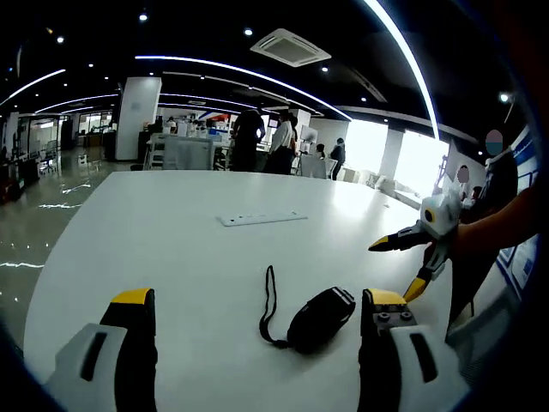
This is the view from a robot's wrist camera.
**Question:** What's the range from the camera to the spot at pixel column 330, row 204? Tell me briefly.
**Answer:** In camera coordinates, the spot at pixel column 330, row 204 has a depth of 72.7 centimeters.

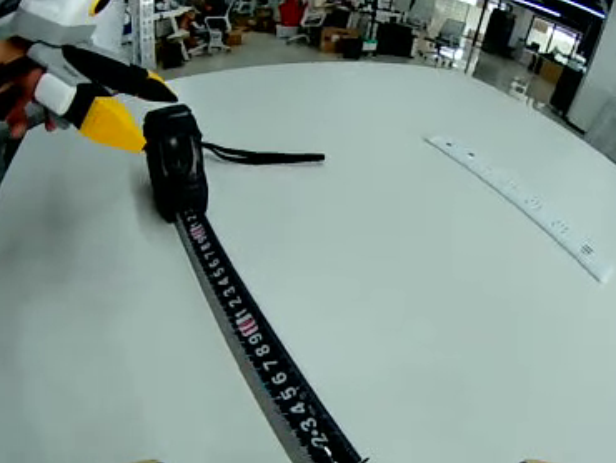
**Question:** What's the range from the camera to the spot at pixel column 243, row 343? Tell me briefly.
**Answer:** In camera coordinates, the spot at pixel column 243, row 343 has a depth of 18.8 centimeters.

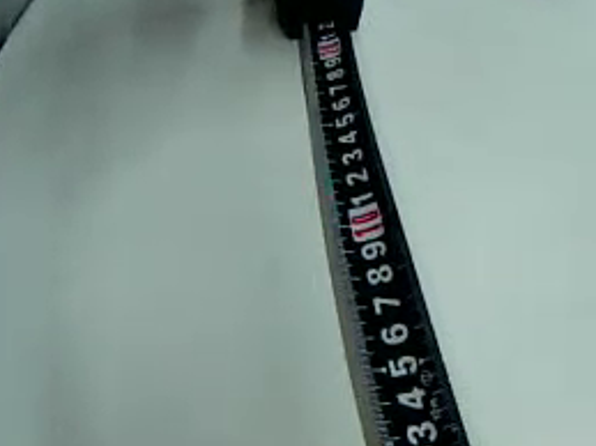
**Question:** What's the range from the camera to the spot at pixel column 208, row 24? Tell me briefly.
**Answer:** In camera coordinates, the spot at pixel column 208, row 24 has a depth of 26.0 centimeters.

